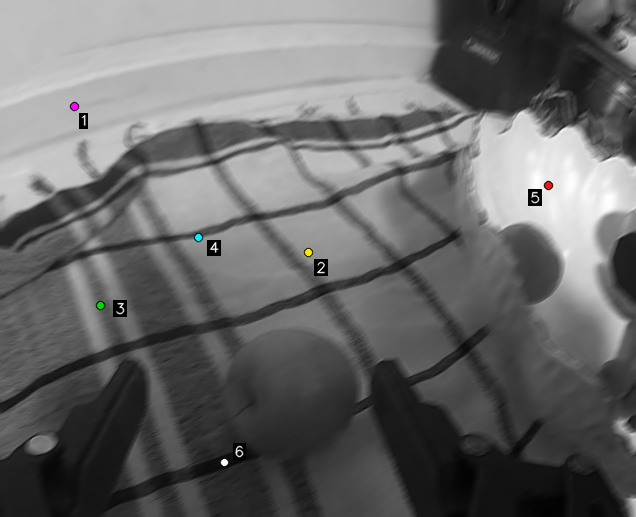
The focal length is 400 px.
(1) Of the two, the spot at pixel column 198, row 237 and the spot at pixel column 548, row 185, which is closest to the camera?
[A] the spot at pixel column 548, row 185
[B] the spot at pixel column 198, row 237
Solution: [B] the spot at pixel column 198, row 237
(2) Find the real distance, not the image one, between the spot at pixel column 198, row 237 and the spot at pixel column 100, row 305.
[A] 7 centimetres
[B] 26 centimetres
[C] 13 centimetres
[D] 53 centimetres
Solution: [A] 7 centimetres
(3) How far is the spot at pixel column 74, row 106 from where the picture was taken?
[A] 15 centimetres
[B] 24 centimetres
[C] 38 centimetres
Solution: [B] 24 centimetres
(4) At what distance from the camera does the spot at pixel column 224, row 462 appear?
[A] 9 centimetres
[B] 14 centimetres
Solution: [B] 14 centimetres
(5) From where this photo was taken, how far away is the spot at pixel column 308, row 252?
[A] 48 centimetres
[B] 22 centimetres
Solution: [B] 22 centimetres
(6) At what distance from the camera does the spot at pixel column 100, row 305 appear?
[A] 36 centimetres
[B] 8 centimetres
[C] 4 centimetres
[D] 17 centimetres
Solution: [D] 17 centimetres
